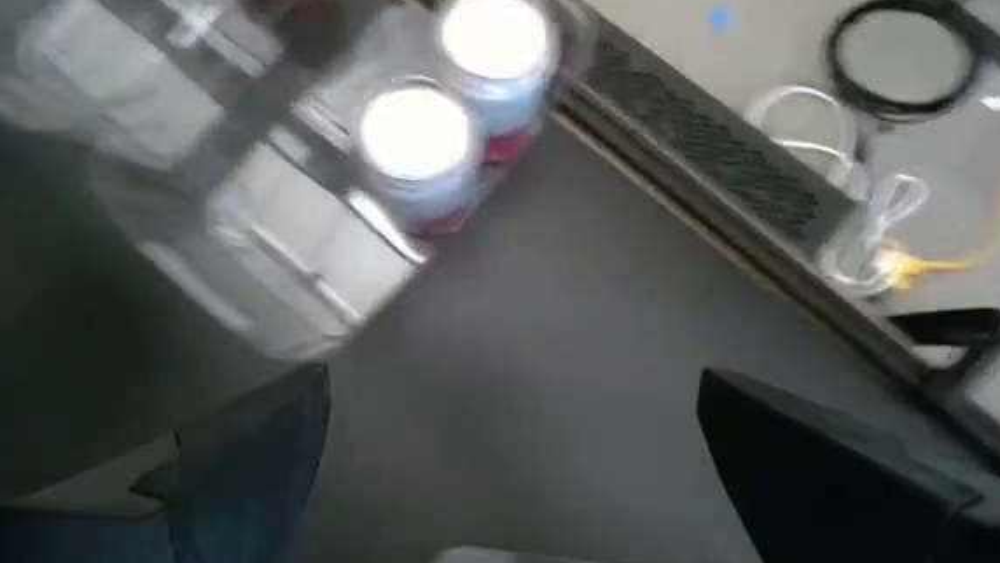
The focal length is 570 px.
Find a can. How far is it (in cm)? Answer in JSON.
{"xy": [493, 27], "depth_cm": 29.3}
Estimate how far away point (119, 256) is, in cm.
40.0
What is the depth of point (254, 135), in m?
0.407
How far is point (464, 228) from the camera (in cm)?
40.4
